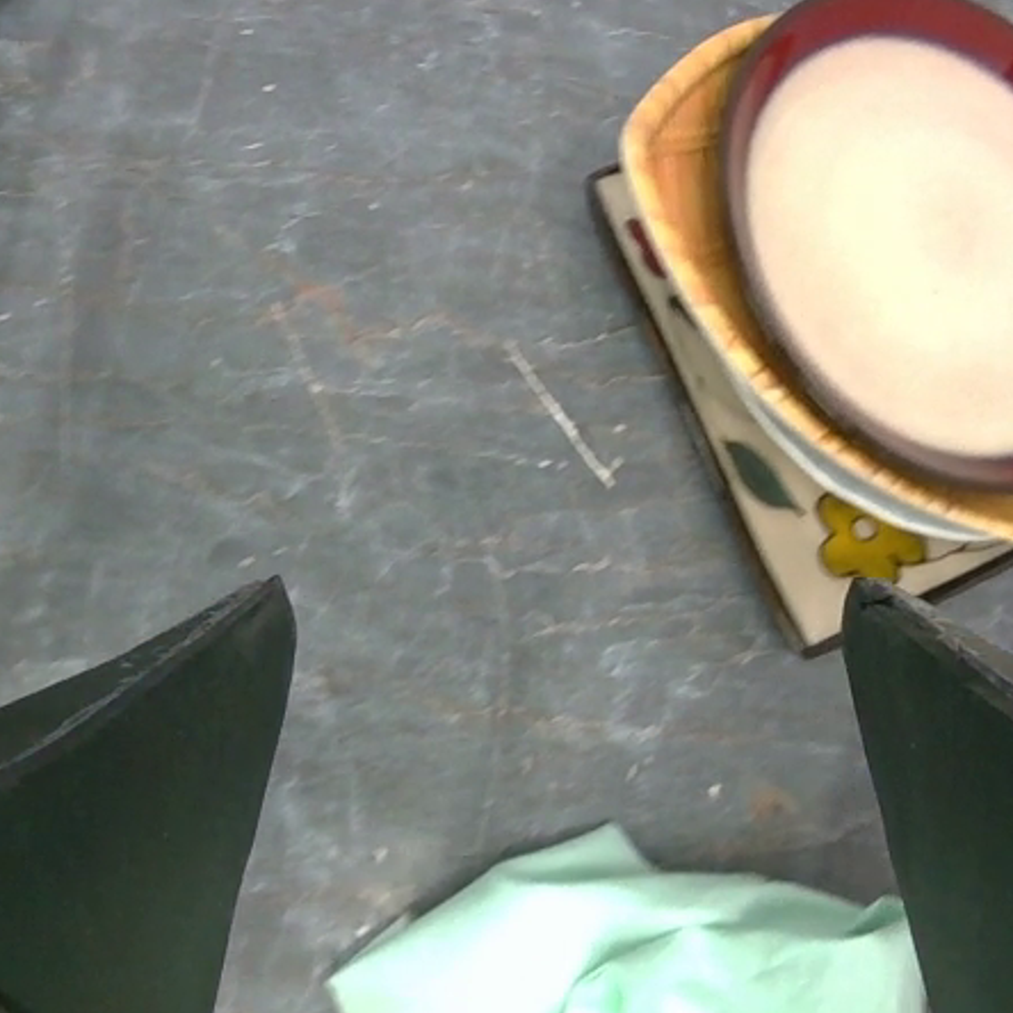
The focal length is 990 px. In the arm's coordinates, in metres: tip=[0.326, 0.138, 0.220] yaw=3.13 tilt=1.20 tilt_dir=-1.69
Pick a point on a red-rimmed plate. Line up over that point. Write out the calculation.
Red-rimmed plate: pixel (893, 12)
Where the gripper would land: (407, 705)
Offset right in the image ≈ 0.162 m
Offset up in the image ≈ 0.259 m
Image right, in the arm's axes = (cos(yaw), sin(yaw)) = (cos(3.13), sin(3.13)) = (-1.000, 0.012)
Image up, in the arm's axes = (-sin(yaw), cos(yaw)) = (-0.012, -1.000)
Move = offset right × image right + offset up × image up = 0.162 × (-1.000, 0.012) + 0.259 × (-0.012, -1.000) = (-0.165, -0.257) m
Target = tip + move = (0.326, 0.138) + (-0.165, -0.257) = (0.161, -0.119) m
Length of the move = √((-0.165)² + (-0.257)²) = 0.305 m
Lined up before moving (within 0.02 m)? 0.305 ≥ 0.02, so no
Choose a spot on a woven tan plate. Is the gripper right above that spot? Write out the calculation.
Woven tan plate: pixel (671, 133)
Where the gripper would land: (407, 705)
Offset right in the image ≈ 0.066 m
Offset up in the image ≈ 0.179 m
Image right, in the arm's axes = (cos(yaw), sin(yaw)) = (cos(3.13), sin(3.13)) = (-1.000, 0.012)
Image up, in the arm's axes = (-sin(yaw), cos(yaw)) = (-0.012, -1.000)
Move = offset right × image right + offset up × image up = 0.066 × (-1.000, 0.012) + 0.179 × (-0.012, -1.000) = (-0.068, -0.178) m
Target = tip + move = (0.326, 0.138) + (-0.068, -0.178) = (0.258, -0.040) m
Length of the move = √((-0.068)² + (-0.178)²) = 0.191 m
Lined up (within 0.02 m)? 0.191 ≥ 0.02, so no
